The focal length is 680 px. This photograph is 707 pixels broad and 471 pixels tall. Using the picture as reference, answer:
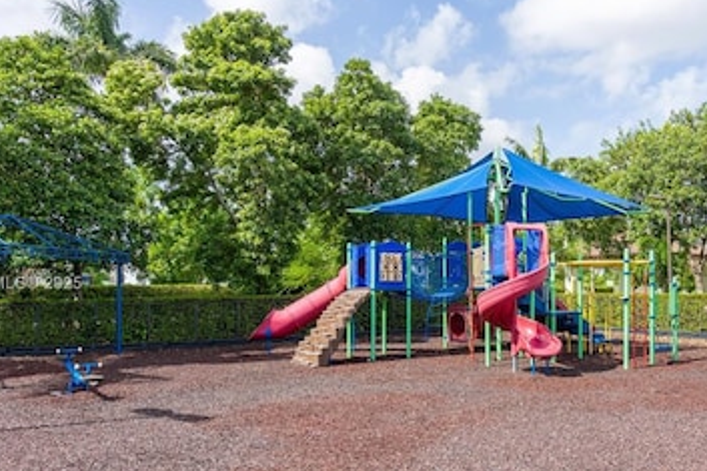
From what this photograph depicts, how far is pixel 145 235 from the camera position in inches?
695

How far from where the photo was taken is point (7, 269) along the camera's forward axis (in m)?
17.2

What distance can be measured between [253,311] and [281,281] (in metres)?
3.65

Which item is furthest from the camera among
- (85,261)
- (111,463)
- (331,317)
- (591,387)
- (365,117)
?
(365,117)

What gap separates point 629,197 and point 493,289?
67.9 feet

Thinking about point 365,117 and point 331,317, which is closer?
point 331,317

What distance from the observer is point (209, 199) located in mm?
21009

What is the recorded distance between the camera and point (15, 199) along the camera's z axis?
52.7 feet

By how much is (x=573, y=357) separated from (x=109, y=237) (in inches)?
435

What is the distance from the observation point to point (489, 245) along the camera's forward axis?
45.1ft

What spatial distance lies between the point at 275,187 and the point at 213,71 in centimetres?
409

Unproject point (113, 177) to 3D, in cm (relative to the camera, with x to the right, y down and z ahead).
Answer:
(-557, -132, 1740)

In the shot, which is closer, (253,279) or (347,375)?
(347,375)

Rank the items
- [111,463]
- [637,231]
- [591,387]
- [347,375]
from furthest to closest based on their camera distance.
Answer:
[637,231] > [347,375] > [591,387] > [111,463]

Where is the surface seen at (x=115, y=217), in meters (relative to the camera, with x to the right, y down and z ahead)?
(-5.37, -0.36, 16.82)

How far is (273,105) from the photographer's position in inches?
793

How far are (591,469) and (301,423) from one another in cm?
364

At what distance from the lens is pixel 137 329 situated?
18.0 metres

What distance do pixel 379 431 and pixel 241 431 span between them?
5.07ft

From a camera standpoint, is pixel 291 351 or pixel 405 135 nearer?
pixel 291 351

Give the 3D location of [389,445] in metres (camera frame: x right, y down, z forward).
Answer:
(0.37, 2.13, 6.73)

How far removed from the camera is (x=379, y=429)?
749cm

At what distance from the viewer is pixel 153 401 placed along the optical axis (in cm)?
998
